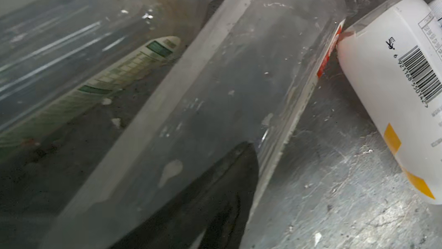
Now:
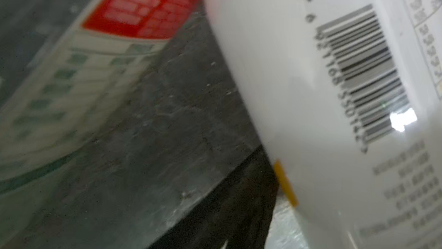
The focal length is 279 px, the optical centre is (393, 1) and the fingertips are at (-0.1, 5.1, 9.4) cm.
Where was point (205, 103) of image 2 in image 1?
[313, 127]
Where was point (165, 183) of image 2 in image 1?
[295, 180]
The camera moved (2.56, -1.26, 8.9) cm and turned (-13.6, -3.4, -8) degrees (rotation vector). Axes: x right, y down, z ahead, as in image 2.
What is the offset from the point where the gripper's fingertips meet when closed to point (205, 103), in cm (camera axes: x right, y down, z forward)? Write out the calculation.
In image 1: (313, 127)
Lens distortion: small
Without the rotation = (313, 127) rotated by (13.6, 3.4, 8) degrees = (325, 43)
Parallax in x = 325 − 205 = 120 px
Pixels from centre = 325 − 393 = -68 px
Depth = (focal length × move right − pixels from centre × move ahead) ÷ parallax = (279 × 2.56 − (-68) × 8.9) ÷ 120 = (714.24 − (-605.2)) ÷ 120 = 1319.44 ÷ 120 = 11.0 cm
Right of the camera ≈ -7.4 cm
Down from the camera ≈ 3.8 cm
From the fingertips = (right, down, depth) − fingertips = (-7.4, 3.8, 11.0) − (-0.1, 5.1, 9.4) = (-7.3, -1.3, 1.6) cm
Between the fingers? no
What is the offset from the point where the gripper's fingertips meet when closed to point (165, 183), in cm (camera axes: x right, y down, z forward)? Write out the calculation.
In image 1: (295, 180)
Lens distortion: small
Without the rotation = (295, 180) rotated by (13.6, 3.4, 8) degrees = (306, 83)
Parallax in x = 306 − 165 = 141 px
Pixels from centre = 306 − 393 = -87 px
Depth = (focal length × move right − pixels from centre × move ahead) ÷ parallax = (279 × 2.56 − (-87) × 8.9) ÷ 141 = (714.24 − (-774.3)) ÷ 141 = 1488.54 ÷ 141 = 10.6 cm
Right of the camera ≈ -8.7 cm
Down from the camera ≈ 6.5 cm
From the fingertips = (right, down, depth) − fingertips = (-8.7, 6.5, 10.6) − (-0.1, 5.1, 9.4) = (-8.6, 1.4, 1.2) cm
Between the fingers? no
